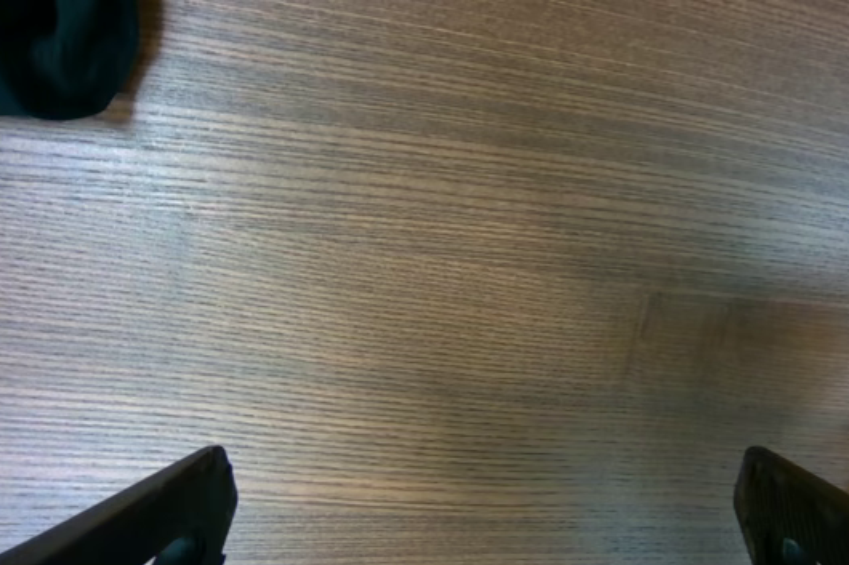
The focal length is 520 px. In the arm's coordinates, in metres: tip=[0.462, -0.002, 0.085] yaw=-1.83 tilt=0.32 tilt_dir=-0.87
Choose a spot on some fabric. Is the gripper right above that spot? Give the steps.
Fabric: at (56, 45)
Where the gripper would land: (435, 332)
Gap right in the image ≈ -0.098 m
Gap up in the image ≈ 0.086 m
Image right, in the arm's axes = (cos(yaw), sin(yaw)) = (cos(-1.83), sin(-1.83)) = (-0.256, -0.967)
Image up, in the arm's axes = (-sin(yaw), cos(yaw)) = (0.967, -0.256)
Move = gap right × image right + gap up × image up = -0.098 × (-0.256, -0.967) + 0.086 × (0.967, -0.256) = (0.108, 0.073) m
Goal = tip + move = (0.462, -0.002) + (0.108, 0.073) = (0.570, 0.071) m
Length of the move = √(0.108² + 0.073²) = 0.130 m
Lined up (within 0.02 m)? 0.130 ≥ 0.02, so no
